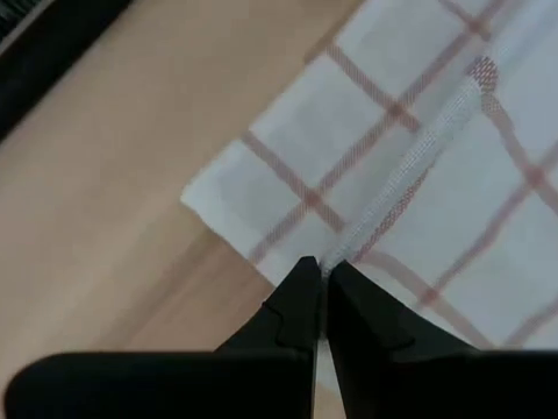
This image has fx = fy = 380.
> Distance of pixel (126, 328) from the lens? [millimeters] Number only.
205
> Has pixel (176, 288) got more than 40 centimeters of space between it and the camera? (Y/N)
N
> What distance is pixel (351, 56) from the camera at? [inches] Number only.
8.2
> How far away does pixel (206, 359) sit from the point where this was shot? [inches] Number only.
1.3
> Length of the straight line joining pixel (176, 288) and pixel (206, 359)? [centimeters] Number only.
18.1
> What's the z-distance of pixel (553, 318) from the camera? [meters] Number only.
0.184
